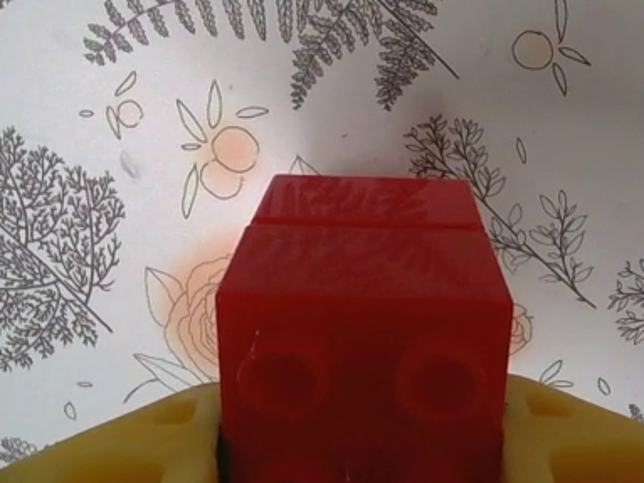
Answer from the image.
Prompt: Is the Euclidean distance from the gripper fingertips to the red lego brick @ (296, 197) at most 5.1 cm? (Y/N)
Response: Y

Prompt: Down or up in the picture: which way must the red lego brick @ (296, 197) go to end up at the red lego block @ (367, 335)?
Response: down

